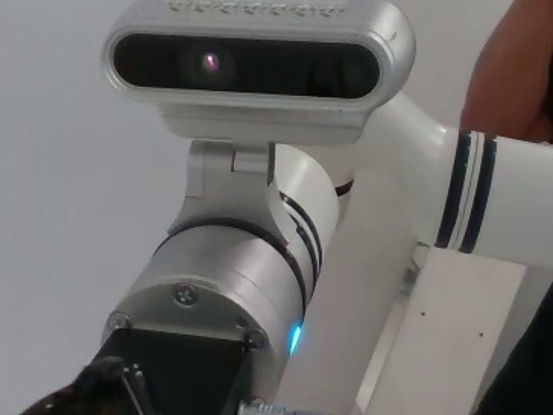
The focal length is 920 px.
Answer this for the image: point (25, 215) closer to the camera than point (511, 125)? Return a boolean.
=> True
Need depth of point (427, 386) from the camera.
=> 1.7 meters.
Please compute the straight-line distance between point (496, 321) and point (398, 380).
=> 0.2 meters.
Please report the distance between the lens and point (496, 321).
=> 1.7 meters.
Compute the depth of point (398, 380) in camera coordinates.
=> 1.7 meters.
